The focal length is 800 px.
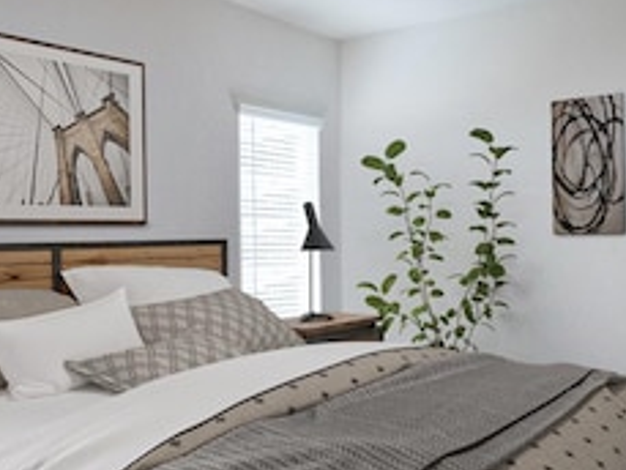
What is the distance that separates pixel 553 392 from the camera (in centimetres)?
264

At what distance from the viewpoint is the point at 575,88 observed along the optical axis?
4.78 m

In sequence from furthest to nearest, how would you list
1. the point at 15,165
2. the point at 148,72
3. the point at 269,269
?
1. the point at 269,269
2. the point at 148,72
3. the point at 15,165

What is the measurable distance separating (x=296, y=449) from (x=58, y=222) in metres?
2.33

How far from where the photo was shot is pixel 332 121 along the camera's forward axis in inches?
223

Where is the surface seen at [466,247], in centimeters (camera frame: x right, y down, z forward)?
(97, 8, 522)

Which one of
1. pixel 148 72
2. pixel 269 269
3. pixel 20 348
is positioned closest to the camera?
pixel 20 348

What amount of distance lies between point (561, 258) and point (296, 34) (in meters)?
2.21

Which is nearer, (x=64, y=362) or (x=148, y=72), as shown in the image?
(x=64, y=362)

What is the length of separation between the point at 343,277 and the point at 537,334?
4.58ft

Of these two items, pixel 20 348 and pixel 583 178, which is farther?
pixel 583 178

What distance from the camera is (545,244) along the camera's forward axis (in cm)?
491

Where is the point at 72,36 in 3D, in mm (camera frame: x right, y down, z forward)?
(-1179, -967, 3841)

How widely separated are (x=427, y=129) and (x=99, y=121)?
2.30 meters

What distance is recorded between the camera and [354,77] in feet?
18.6

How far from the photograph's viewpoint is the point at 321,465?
5.72ft

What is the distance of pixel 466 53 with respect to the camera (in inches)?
204

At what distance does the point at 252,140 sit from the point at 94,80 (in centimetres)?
132

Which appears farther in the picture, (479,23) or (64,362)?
(479,23)

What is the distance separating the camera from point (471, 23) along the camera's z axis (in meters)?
5.18

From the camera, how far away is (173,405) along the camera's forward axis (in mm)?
2054

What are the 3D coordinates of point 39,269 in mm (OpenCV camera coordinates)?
(-1239, 153, 3546)

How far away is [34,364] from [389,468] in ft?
4.72
